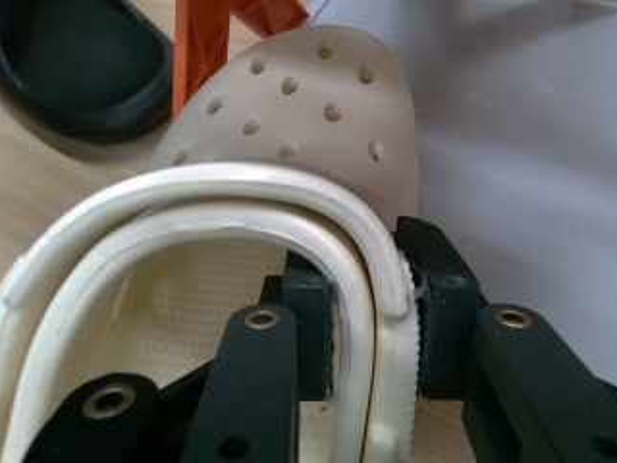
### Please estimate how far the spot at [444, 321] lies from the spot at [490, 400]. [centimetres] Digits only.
1.5

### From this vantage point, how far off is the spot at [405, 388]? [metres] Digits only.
0.075

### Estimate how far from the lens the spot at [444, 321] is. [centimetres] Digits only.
7.6

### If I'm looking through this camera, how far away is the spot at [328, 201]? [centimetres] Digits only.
7.7

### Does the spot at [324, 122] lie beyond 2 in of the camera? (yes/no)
yes

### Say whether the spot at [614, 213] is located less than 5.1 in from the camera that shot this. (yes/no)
no

